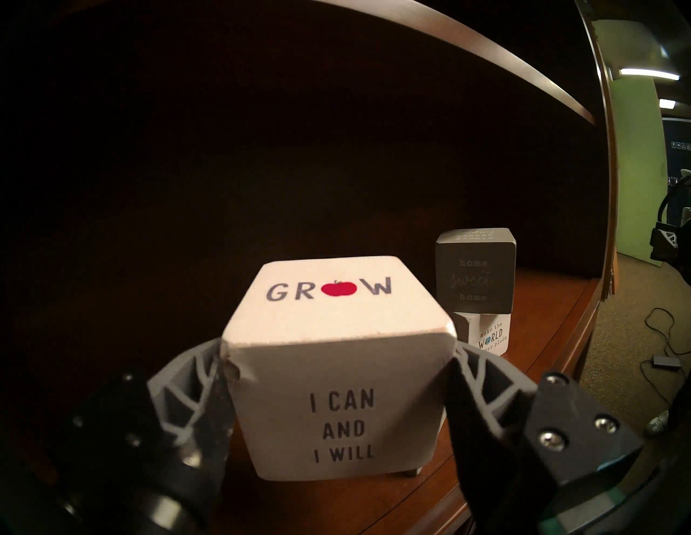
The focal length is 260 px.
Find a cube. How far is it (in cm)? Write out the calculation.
Location: (336, 348)
Opposite edges: (225, 374), (447, 362)
Size in the image = sqrt((447 - 225)^2 + (374 - 362)^2) = 222 px
Physical size: about 7.7 cm
Depth = focal length * physical size / size in the image = 260 * 7.7 / 222 = 9.0 cm
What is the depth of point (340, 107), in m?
0.22
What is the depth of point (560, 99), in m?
0.22
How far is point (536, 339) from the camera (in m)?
0.31
